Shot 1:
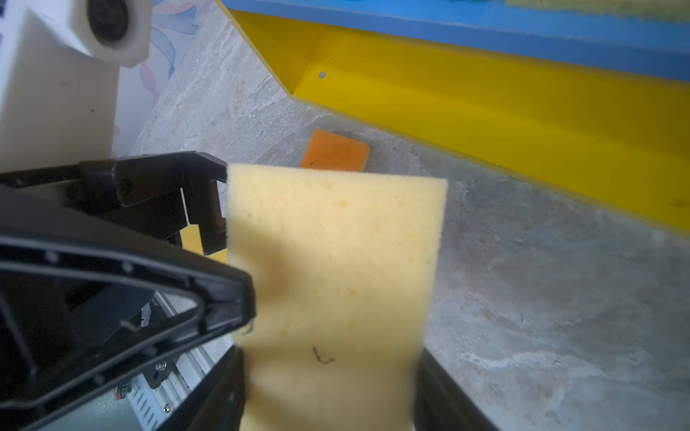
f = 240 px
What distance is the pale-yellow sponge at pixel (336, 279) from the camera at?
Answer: 7.7 centimeters.
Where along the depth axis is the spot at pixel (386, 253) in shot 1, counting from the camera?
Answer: 7.5 centimeters.
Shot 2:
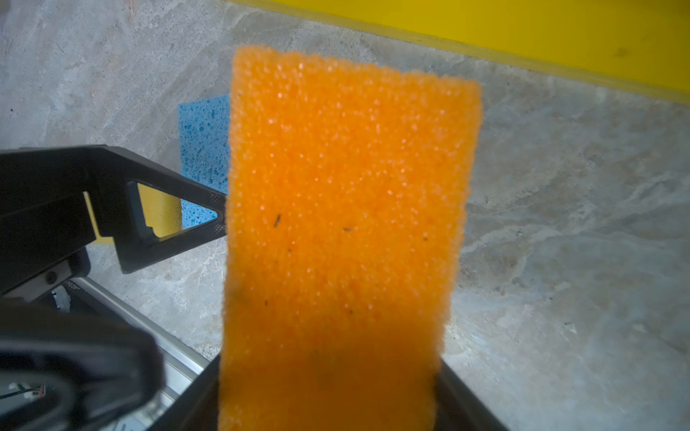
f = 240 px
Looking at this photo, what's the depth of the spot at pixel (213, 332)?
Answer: 25.0 centimeters.
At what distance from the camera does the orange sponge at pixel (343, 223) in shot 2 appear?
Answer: 6.6 centimeters.
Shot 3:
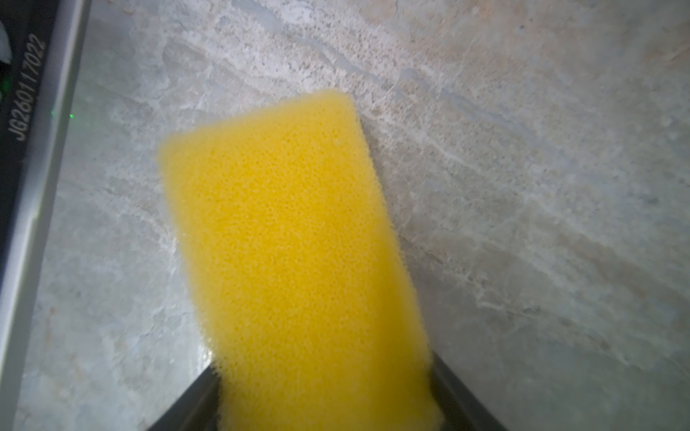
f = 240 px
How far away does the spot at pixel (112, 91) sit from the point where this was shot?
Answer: 11.1 centimeters.
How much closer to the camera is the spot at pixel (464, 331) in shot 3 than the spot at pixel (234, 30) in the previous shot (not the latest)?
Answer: 15.3 centimeters.
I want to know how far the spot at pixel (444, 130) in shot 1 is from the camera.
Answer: 24.5 centimeters.
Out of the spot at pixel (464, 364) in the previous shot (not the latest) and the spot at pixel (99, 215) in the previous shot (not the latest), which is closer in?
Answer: The spot at pixel (99, 215) in the previous shot (not the latest).
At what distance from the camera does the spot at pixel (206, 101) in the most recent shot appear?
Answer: 11.2 centimeters.
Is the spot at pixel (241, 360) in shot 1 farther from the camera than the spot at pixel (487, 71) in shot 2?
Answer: No.
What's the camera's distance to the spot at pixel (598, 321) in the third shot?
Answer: 10.5 centimeters.
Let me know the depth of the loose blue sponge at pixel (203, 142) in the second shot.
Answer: 24.1 centimeters.
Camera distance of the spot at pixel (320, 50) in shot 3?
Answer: 11.7 centimeters.
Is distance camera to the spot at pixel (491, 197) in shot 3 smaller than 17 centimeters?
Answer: Yes.
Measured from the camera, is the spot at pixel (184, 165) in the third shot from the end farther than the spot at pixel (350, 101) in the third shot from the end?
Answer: No.
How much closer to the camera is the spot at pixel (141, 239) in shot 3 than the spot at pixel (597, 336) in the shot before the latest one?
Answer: 7.8 centimeters.
